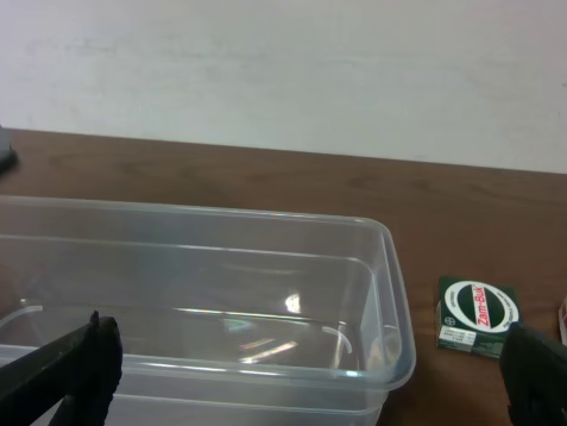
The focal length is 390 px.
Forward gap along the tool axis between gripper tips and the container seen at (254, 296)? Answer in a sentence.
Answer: Moving straight along its axis, the tool tip reaches the level of the container seen at (254, 296) after 18.0 centimetres.
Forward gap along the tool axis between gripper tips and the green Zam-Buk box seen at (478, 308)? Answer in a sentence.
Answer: Moving straight along its axis, the tool tip reaches the level of the green Zam-Buk box seen at (478, 308) after 17.1 centimetres.
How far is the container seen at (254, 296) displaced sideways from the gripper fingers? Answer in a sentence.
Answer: Lining my fingers up with the container seen at (254, 296) takes a sideways move of 4.5 centimetres to the left.
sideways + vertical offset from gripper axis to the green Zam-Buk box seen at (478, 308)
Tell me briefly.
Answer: Move 13.0 centimetres to the right and 12.4 centimetres down.
